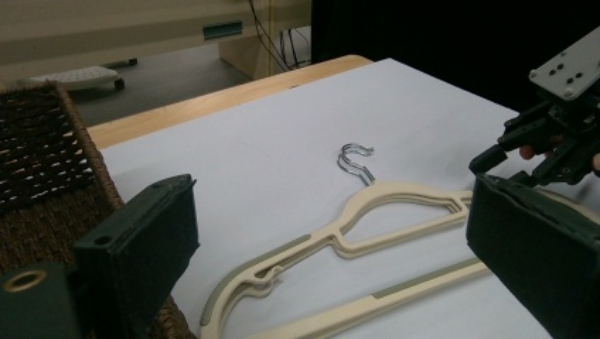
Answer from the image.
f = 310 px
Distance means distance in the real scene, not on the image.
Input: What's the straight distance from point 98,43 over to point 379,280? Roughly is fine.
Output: It's about 1.41 m.
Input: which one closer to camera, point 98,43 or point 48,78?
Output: The closer one is point 98,43.
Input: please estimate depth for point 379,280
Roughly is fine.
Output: Its depth is about 0.28 m.
